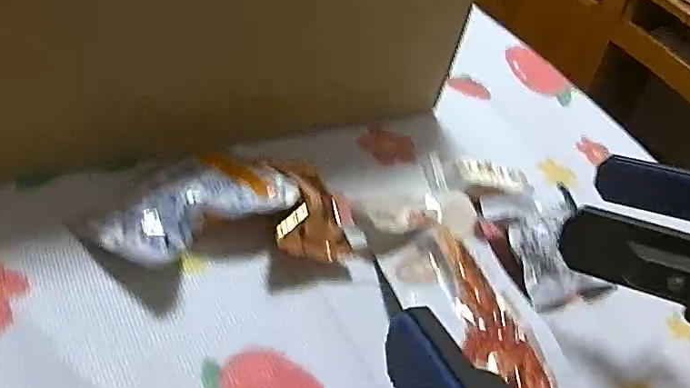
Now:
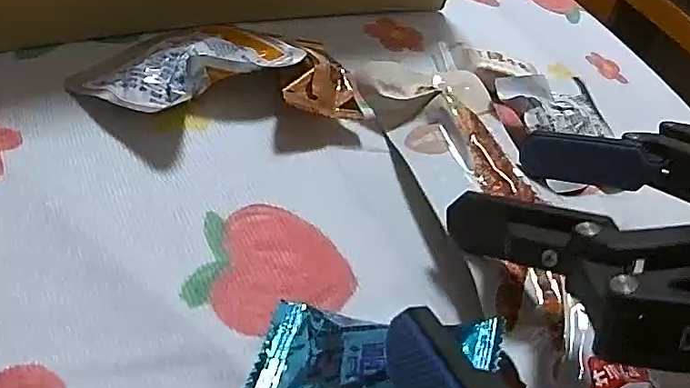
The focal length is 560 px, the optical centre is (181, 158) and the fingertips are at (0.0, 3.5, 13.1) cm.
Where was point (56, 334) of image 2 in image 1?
out of view
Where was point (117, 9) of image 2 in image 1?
[113, 131]
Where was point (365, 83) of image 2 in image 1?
[358, 211]
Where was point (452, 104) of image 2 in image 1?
[440, 233]
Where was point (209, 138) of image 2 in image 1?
[206, 279]
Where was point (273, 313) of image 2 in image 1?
out of view
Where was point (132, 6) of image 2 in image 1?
[127, 129]
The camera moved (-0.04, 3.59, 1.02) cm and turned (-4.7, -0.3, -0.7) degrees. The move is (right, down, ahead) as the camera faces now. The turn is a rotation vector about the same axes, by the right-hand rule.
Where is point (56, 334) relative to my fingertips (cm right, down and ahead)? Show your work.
In image 1: out of view, so can't triangulate
Estimated depth: about 14.1 cm
Right of the camera: about -3.3 cm
Down from the camera: about 4.7 cm
Offset = (right, down, depth) - fingertips = (-3.3, 4.7, 14.1) - (0.0, 3.5, 13.1) = (-3.3, 1.2, 1.0) cm
Would the fingertips close on that exact spot? maybe
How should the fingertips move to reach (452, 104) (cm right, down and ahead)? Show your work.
In image 1: (440, 233)
Lens distortion: too large to triangulate
Estimated depth: about 20.1 cm
Right of the camera: about 10.7 cm
Down from the camera: about -2.2 cm
Offset = (right, down, depth) - fingertips = (10.7, -2.2, 20.1) - (0.0, 3.5, 13.1) = (10.7, -5.7, 7.0) cm
Would the fingertips close on that exact spot? no
